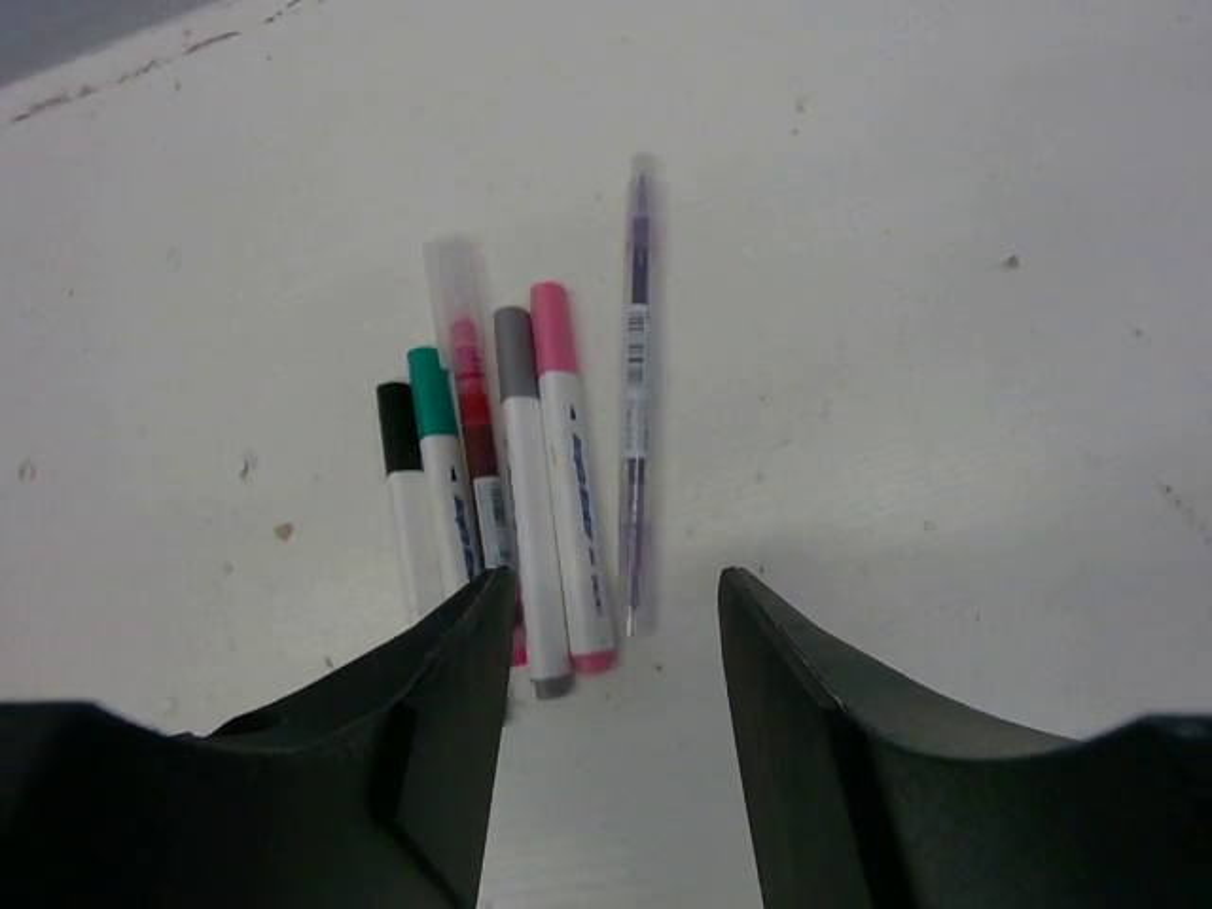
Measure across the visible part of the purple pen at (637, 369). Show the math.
Actual span ≈ 15.5 cm
Edges: (637, 158), (637, 633)
Apparent span = 633 - 158 = 475 px
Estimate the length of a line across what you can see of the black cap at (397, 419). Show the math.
Actual span ≈ 2.9 cm
Edges: (393, 384), (404, 470)
Apparent span = √((404 - 393)² + (470 - 384)²) = 87 px
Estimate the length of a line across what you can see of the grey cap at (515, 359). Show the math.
Actual span ≈ 3.0 cm
Edges: (511, 306), (519, 397)
Apparent span = √((519 - 511)² + (397 - 306)²) = 91 px
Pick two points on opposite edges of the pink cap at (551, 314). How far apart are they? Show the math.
Actual span ≈ 3.0 cm
Edges: (548, 282), (557, 370)
Apparent span = √((557 - 548)² + (370 - 282)²) = 88 px
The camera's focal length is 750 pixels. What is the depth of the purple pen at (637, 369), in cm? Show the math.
Depth = focal length · actual span / apparent span = 750 · 15.5 / 475 = 24.5 cm
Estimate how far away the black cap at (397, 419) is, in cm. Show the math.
Depth = focal length · actual span / apparent span = 750 · 2.9 / 87 = 25.0 cm
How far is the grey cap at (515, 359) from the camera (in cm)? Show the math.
Depth = focal length · actual span / apparent span = 750 · 3.0 / 91 = 24.7 cm
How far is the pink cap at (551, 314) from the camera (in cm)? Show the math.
Depth = focal length · actual span / apparent span = 750 · 3.0 / 88 = 25.6 cm
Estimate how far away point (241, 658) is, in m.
0.246
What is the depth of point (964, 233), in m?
0.227
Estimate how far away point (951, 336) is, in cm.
22.4
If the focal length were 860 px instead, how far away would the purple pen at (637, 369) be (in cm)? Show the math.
Depth = focal length · actual span / apparent span = 860 · 15.5 / 475 = 28.1 cm
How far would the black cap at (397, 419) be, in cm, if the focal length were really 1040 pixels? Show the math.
Depth = focal length · actual span / apparent span = 1040 · 2.9 / 87 = 34.7 cm
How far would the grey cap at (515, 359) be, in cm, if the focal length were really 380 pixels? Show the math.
Depth = focal length · actual span / apparent span = 380 · 3.0 / 91 = 12.5 cm
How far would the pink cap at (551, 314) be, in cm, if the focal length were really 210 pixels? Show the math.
Depth = focal length · actual span / apparent span = 210 · 3.0 / 88 = 7.2 cm
